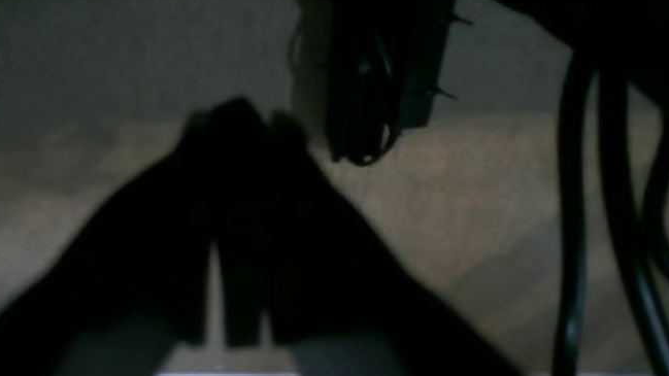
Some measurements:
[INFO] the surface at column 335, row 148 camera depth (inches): 28.2
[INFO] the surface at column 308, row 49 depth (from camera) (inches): 26.8
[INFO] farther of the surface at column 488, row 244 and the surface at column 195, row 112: surface at column 488, row 244
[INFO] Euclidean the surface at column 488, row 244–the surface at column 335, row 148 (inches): 16.3
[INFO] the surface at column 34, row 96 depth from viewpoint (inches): 26.1
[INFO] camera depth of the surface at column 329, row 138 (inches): 28.2
